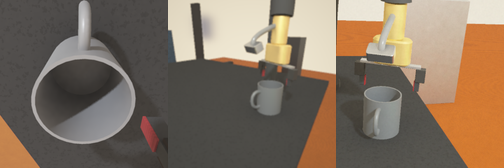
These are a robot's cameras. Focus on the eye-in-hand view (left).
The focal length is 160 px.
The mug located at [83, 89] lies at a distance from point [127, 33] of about 9 centimetres.
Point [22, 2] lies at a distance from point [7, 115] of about 17 centimetres.
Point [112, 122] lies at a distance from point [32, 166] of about 162 centimetres.
